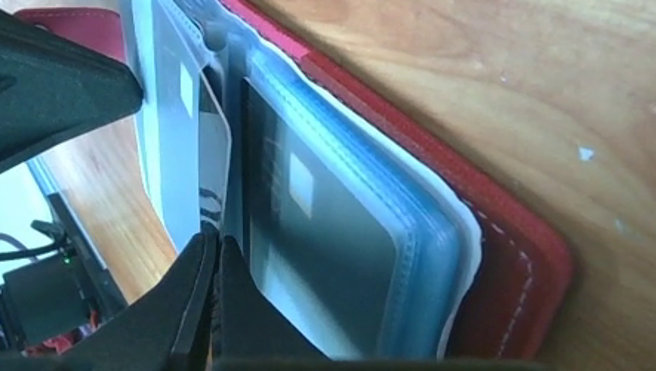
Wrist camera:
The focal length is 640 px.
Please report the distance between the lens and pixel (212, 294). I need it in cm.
10.7 cm.
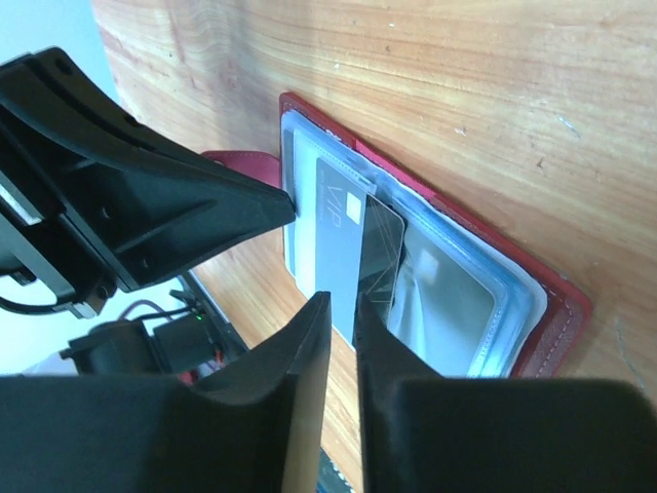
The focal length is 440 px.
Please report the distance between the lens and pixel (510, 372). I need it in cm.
13.2 cm.
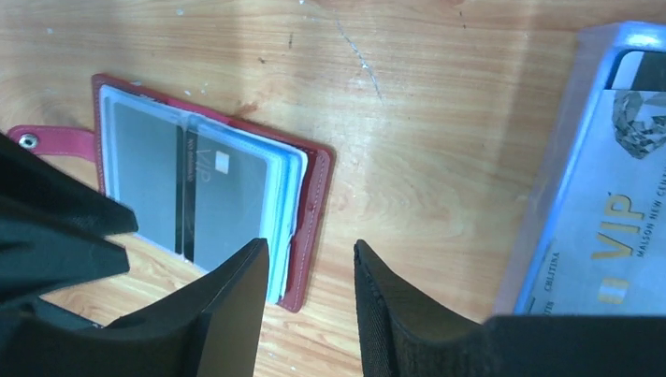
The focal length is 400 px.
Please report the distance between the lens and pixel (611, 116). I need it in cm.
13.8 cm.
